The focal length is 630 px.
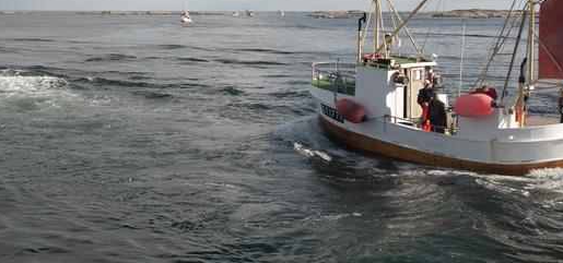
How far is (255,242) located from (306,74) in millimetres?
45446

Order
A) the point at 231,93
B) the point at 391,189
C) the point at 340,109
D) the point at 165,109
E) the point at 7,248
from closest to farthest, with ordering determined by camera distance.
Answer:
the point at 7,248 < the point at 391,189 < the point at 340,109 < the point at 165,109 < the point at 231,93

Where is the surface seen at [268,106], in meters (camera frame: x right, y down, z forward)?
(-0.91, -1.66, 41.10)

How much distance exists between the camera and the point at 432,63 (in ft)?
90.5

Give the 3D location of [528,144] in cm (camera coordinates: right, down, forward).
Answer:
(848, 42, 2298)

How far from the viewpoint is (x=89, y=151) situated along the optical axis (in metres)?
26.5

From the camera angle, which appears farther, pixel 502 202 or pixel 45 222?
pixel 502 202

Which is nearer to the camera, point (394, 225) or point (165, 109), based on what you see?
point (394, 225)

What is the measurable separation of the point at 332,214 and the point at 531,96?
32.4 meters

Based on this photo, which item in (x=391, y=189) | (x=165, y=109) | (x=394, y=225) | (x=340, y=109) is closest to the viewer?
(x=394, y=225)

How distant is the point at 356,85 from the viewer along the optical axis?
2748 cm

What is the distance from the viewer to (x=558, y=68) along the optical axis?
2593 centimetres

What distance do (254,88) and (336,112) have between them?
21.1 metres

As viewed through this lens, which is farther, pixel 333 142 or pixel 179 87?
pixel 179 87

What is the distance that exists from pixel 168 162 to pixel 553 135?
14146mm

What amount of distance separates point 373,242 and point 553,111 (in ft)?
93.6

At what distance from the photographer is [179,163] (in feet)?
82.5

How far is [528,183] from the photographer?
22.9 meters

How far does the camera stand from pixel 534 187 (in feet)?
73.9

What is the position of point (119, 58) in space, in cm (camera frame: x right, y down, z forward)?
(-2004, -904, 7544)

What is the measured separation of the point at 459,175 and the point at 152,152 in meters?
12.4

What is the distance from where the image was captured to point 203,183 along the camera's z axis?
73.0 ft

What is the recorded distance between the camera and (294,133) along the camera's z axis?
31968 mm
